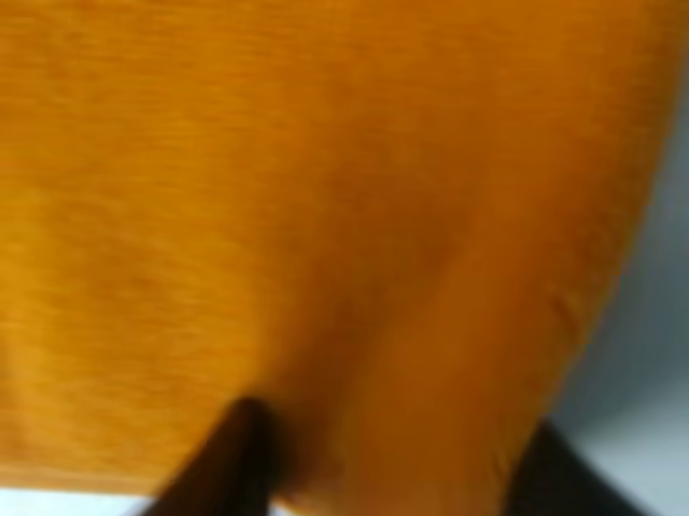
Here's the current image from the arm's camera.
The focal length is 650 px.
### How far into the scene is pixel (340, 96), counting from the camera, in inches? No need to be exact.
About 4 in.

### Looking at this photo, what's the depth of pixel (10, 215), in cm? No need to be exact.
About 10 cm.

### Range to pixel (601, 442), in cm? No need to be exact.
About 12 cm.

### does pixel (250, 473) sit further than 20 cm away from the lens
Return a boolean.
False

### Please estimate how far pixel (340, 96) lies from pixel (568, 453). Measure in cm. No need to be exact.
About 6 cm.

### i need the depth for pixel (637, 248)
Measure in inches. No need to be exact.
About 4 in.

